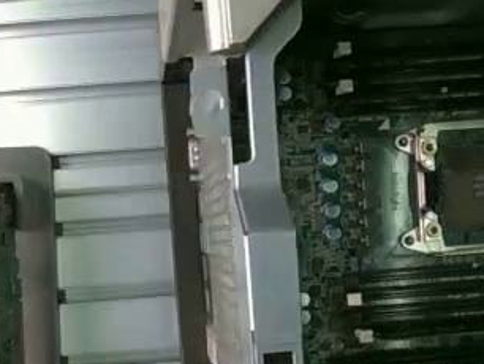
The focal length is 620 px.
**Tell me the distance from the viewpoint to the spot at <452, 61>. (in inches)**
15.0 inches

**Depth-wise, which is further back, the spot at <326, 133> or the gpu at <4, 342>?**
the spot at <326, 133>

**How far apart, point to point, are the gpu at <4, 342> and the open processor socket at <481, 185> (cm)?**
27.6 centimetres

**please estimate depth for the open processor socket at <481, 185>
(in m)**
0.376 metres

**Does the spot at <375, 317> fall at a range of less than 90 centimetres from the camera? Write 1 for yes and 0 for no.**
1

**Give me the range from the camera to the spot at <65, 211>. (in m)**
0.360 metres

